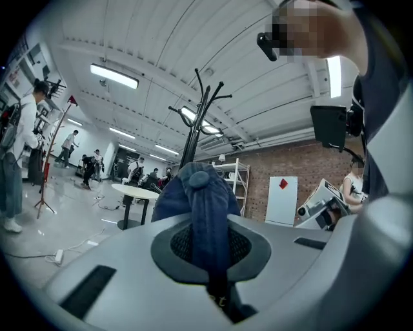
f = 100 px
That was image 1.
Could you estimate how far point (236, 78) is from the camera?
Approx. 1.32 m.
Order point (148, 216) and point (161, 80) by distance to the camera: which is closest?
Point (161, 80).
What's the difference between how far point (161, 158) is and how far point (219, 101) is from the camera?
Approx. 3.13 m.
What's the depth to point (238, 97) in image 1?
Approx. 1.67 m.
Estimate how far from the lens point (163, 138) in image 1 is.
Approx. 3.97 m.
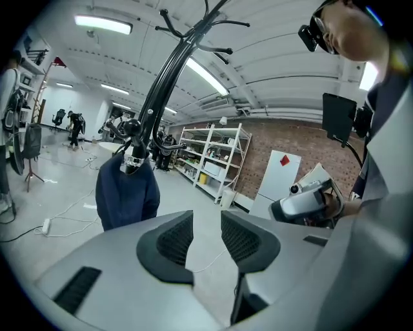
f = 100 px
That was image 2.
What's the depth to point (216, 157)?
Approx. 2.57 m.
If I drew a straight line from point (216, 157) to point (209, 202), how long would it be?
Approx. 1.17 m.
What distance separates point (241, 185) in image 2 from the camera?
Approx. 2.48 m.
